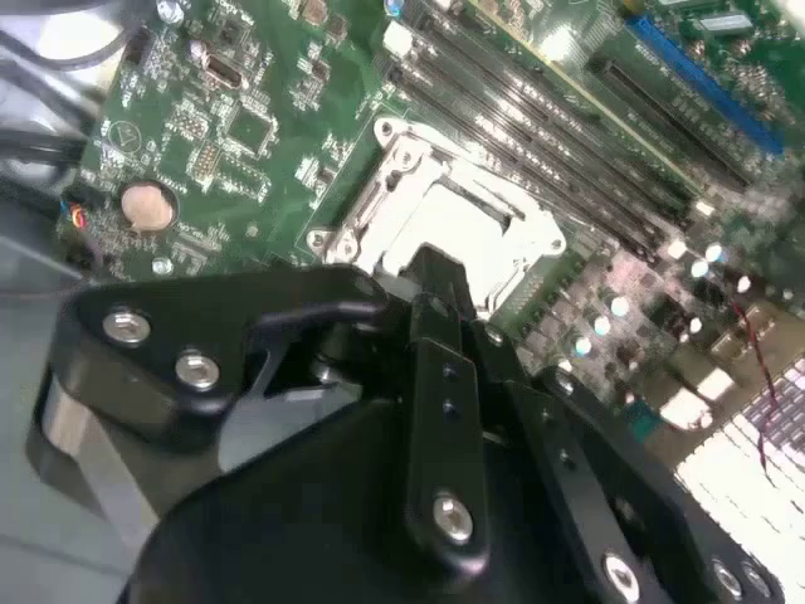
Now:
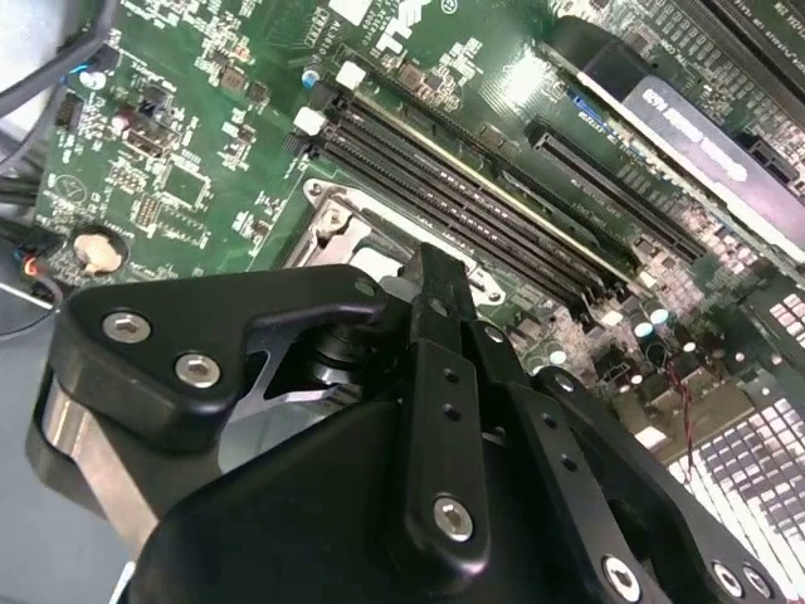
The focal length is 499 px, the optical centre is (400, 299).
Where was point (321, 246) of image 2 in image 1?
[389, 190]
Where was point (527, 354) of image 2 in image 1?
[585, 310]
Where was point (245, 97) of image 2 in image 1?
[324, 30]
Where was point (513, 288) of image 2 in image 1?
[574, 234]
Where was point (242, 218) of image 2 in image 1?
[306, 165]
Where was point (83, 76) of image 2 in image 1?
[162, 6]
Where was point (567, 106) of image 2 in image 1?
[625, 38]
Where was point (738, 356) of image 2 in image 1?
[787, 295]
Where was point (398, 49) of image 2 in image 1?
out of view
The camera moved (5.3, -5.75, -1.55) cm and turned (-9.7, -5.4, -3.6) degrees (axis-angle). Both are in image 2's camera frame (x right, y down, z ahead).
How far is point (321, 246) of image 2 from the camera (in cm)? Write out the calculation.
Same point in image 1: (389, 190)
Lens distortion: small
Corrected for the turn = (389, 190) rotated by (9.7, 5.4, 3.6) degrees = (447, 98)
Parallax in y = 98 - 246 = -148 px
Pixels from centre = 98 - 299 = -201 px
Depth = (focal length * move down - pixels from centre * move ahead) / parallax = (499 * (-5.75) - (-201) * (-1.55)) / (-148) = (-2869.25 - 311.55) / (-148) = -3180.8 / (-148) = 21.5 cm
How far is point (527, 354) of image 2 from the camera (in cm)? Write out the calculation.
Same point in image 1: (585, 310)
Lens distortion: small
Corrected for the turn = (585, 310) rotated by (9.7, 5.4, 3.6) degrees = (644, 237)
Parallax in x = 644 - 527 = 117 px
Pixels from centre = 644 - 400 = 244 px
Depth = (focal length * move right - pixels from centre * move ahead) / parallax = (499 * 5.3 - 244 * (-1.55)) / 117 = (2644.7 - (-378.2)) / 117 = 3022.9 / 117 = 25.8 cm
